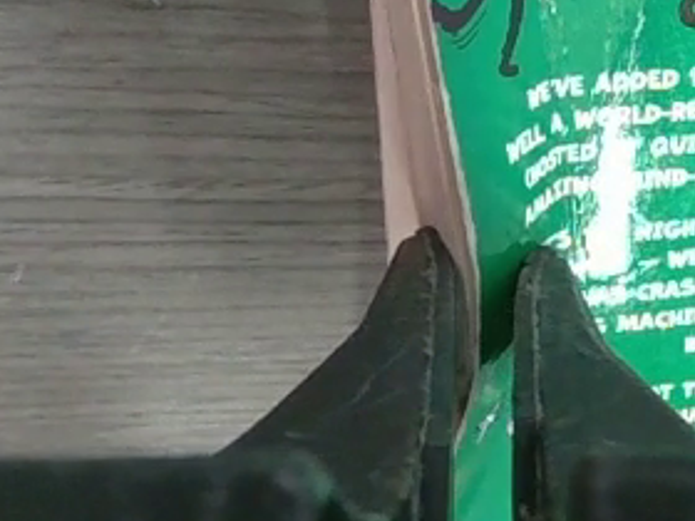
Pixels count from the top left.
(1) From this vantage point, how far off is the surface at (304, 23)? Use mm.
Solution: Depth: 153 mm.
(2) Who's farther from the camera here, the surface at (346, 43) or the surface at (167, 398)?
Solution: The surface at (167, 398) is deeper.
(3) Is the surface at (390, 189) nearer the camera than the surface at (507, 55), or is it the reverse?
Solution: The surface at (507, 55) is in front.
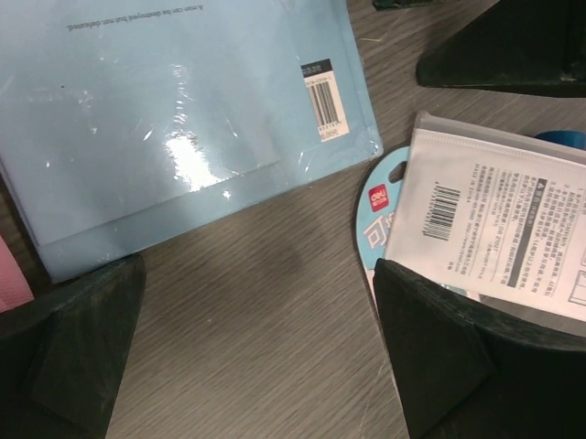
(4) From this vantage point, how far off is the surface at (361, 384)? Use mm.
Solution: Depth: 210 mm.
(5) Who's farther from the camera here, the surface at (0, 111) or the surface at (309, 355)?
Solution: The surface at (309, 355) is deeper.
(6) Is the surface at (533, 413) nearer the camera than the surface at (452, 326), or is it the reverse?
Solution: The surface at (533, 413) is in front.
